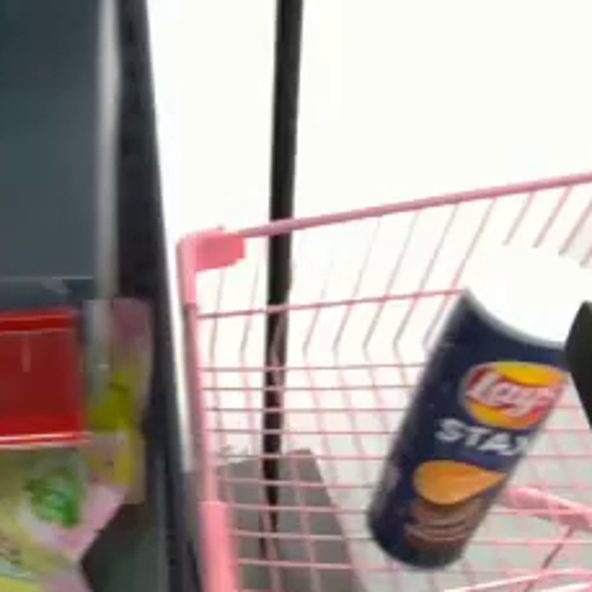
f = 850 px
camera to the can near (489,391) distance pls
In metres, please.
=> about 0.40 metres
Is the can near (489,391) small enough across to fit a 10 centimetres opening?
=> yes
